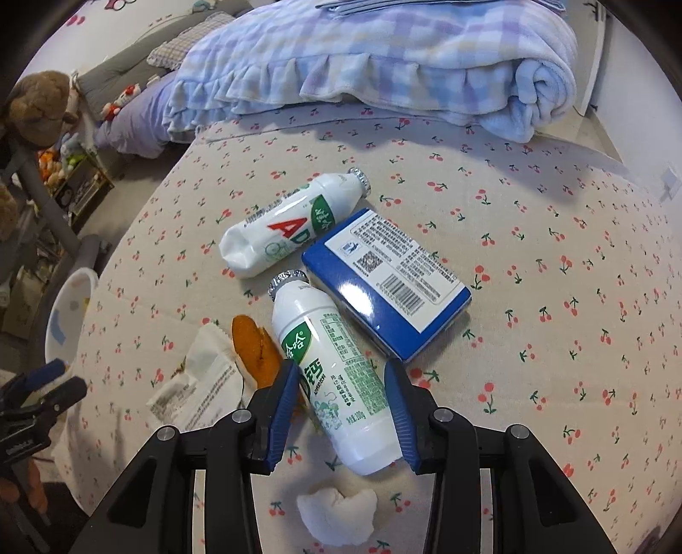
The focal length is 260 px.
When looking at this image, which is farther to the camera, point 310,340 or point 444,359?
point 444,359

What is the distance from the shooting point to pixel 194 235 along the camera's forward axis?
22.0cm

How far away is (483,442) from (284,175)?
258 millimetres

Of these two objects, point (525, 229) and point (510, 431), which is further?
point (525, 229)

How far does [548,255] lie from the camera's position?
15.8cm

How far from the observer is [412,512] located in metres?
0.109

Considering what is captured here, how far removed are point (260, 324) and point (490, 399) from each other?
0.155m

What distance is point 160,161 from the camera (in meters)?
0.981

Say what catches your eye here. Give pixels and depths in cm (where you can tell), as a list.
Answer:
- crumpled tissue (337, 516): 10.5 cm
- blue box (384, 277): 14.5 cm
- orange scrap (256, 350): 14.1 cm
- white printed wrapper (200, 384): 15.4 cm
- folded blue plaid blanket (384, 64)
- white drink bottle (337, 371): 11.5 cm

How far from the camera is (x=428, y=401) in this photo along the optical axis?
3.39 inches

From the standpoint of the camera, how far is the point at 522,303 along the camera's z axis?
0.488 feet

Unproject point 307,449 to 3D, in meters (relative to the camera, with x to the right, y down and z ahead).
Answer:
(-0.021, 0.087, 0.134)

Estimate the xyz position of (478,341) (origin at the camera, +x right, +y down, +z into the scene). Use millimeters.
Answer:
(83, 25, 145)

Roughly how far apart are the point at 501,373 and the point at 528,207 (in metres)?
0.149

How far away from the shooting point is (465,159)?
21.1cm

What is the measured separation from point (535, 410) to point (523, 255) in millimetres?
111

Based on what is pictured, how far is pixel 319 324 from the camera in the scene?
127 millimetres

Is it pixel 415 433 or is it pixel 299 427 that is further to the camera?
pixel 299 427
